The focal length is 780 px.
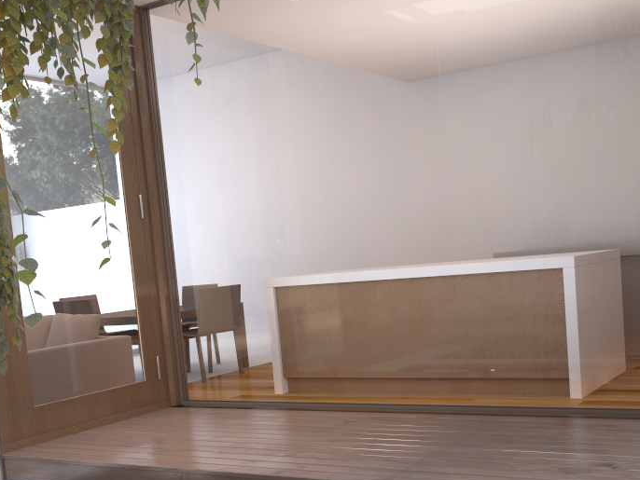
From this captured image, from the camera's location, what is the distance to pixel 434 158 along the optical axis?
3.99m

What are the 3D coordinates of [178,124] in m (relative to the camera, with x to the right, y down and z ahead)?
(-0.84, -0.68, 5.09)

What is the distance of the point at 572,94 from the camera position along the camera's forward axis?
3.52 meters

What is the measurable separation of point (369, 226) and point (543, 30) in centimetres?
133

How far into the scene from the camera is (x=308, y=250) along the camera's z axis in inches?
177

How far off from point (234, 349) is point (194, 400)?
498mm

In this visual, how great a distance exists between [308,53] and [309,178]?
26.2 inches

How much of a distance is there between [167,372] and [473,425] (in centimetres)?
227

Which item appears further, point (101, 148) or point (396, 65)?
point (101, 148)

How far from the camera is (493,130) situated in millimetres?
3775

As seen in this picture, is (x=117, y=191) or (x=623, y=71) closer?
(x=623, y=71)

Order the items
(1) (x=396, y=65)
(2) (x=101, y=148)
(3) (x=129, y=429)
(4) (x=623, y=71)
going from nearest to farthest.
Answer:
1. (4) (x=623, y=71)
2. (1) (x=396, y=65)
3. (3) (x=129, y=429)
4. (2) (x=101, y=148)

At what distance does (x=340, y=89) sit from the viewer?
433cm

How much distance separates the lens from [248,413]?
461 centimetres

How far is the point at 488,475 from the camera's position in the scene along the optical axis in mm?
2765

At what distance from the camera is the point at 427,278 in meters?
4.03

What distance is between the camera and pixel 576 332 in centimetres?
353

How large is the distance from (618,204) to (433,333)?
117cm

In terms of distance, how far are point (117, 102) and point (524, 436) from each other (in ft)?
7.87

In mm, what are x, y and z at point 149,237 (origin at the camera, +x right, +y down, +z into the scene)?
(-1023, -4, 5158)

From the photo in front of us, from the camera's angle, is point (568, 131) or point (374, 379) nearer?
point (568, 131)

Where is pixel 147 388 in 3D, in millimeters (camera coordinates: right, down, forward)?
(-1020, 915, 5040)

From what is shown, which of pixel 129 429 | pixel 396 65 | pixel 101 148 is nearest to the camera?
pixel 396 65
